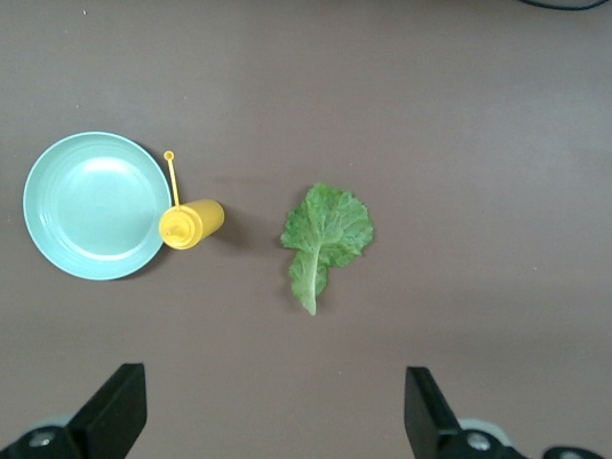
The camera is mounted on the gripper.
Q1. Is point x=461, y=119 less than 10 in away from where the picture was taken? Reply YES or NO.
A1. NO

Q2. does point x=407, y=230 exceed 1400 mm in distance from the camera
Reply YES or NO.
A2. NO

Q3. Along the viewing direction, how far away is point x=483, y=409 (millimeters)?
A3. 645 mm

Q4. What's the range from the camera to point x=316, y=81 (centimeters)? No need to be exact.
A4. 59 cm

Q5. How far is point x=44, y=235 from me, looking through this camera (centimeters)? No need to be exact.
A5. 60 cm

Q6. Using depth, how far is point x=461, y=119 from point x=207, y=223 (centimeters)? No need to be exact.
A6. 37 cm

